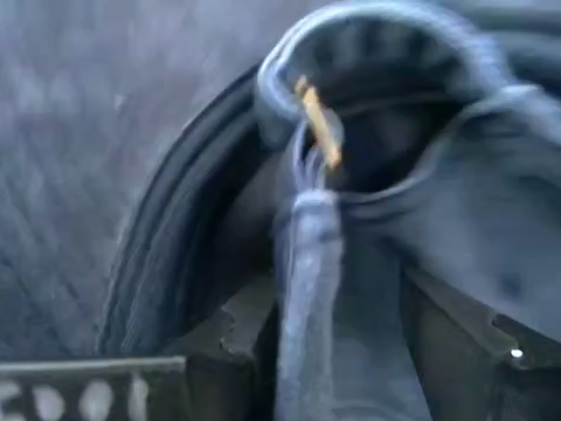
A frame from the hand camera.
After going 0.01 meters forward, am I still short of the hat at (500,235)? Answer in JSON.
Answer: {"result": true}
